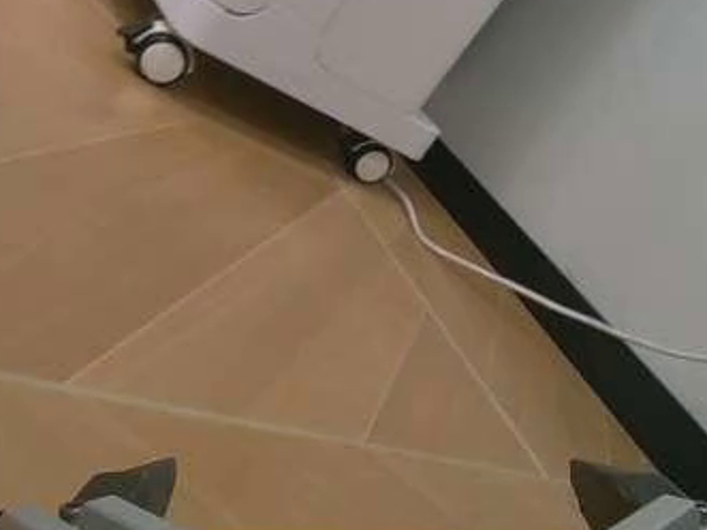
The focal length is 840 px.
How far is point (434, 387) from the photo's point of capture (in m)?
0.652

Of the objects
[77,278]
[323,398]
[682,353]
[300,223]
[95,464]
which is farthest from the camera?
[682,353]

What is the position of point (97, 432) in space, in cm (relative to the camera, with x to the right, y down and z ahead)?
(-11.7, 7.7, 37.7)

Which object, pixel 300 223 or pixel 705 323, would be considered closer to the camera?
pixel 300 223

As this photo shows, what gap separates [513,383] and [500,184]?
1.244ft

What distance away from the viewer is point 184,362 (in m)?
0.465

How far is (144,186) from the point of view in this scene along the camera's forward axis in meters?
0.614

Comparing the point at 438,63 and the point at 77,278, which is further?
the point at 438,63

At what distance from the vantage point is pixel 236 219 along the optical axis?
26.54 inches

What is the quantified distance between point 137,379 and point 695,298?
0.622 metres

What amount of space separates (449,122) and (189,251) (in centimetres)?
67.7

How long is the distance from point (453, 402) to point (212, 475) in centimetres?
28.9

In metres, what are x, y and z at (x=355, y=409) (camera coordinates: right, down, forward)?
(0.001, 0.095, 0.547)

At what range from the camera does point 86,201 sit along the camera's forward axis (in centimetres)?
54.2

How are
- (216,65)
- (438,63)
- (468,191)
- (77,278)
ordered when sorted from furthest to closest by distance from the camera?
(468,191), (216,65), (438,63), (77,278)

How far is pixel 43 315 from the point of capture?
0.421 m

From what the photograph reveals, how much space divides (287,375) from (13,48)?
0.362 meters

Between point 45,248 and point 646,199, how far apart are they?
67.4 cm

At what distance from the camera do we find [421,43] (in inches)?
34.30

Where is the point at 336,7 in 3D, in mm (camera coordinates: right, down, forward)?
(-17, -244, 801)

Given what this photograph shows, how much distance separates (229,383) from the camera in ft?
1.568

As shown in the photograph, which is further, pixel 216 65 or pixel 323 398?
pixel 216 65

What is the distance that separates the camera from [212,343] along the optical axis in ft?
1.641
